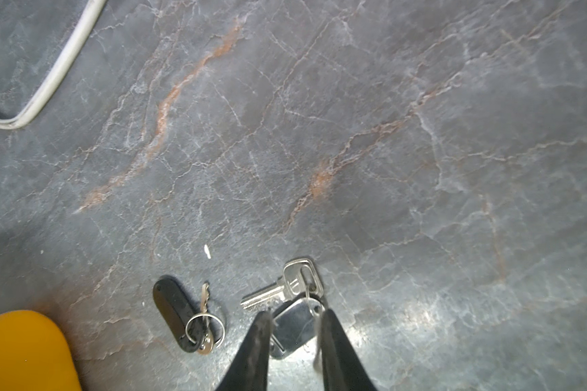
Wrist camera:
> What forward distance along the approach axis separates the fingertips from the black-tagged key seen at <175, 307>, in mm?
About 39 mm.
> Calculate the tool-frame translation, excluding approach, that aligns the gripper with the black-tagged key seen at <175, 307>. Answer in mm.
80 mm to the left and 48 mm down.
